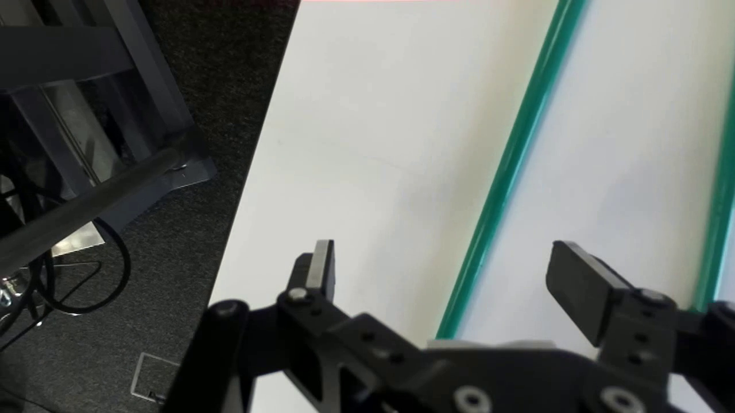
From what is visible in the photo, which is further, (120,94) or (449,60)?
(120,94)

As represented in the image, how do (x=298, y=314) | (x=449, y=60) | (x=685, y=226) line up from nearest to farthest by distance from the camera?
(x=298, y=314) → (x=449, y=60) → (x=685, y=226)

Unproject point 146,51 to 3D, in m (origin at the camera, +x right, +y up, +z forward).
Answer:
(-0.434, 0.313, 0.794)

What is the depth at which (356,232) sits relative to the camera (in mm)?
184

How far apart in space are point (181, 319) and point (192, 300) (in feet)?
0.280

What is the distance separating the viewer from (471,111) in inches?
6.26

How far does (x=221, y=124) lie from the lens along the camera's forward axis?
0.924 meters

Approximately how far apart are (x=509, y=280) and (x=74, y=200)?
579mm

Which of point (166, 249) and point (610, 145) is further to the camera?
point (166, 249)

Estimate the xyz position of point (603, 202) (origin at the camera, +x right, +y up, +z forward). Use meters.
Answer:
(0.107, 0.001, 0.173)

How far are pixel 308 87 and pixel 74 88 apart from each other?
0.838 metres

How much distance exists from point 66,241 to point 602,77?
82.2cm

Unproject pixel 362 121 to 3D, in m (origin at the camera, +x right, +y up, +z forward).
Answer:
(0.000, 0.035, 0.163)

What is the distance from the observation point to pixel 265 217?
0.599 ft

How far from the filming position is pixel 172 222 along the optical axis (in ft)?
3.413

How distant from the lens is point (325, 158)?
0.557 ft

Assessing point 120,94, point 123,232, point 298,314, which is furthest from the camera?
point 123,232

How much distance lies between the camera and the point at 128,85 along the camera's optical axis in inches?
32.41

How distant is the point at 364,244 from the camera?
0.186 meters

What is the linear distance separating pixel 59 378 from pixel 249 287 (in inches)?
61.45

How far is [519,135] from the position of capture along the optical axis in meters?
0.158

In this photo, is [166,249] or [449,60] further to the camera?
[166,249]

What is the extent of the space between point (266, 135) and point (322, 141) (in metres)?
0.024
